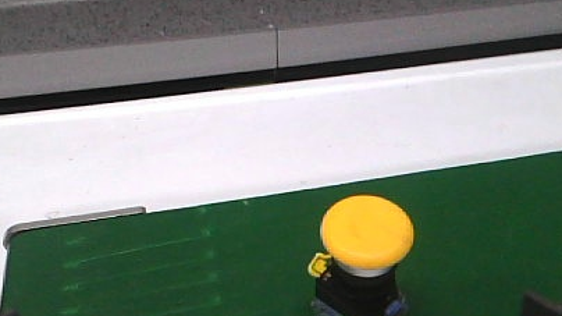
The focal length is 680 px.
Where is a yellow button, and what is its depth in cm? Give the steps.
Position in the image: (367, 233)
Opposite edges: (322, 232), (413, 232)
Size in the image = 413 - 322 = 91 px
Physical size ≈ 3.9 cm
Depth = focal length * physical size / size in the image = 680 * 3.9 / 91 = 29.1 cm
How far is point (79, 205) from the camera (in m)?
0.49
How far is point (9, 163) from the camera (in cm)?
51.7
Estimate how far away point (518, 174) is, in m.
0.40
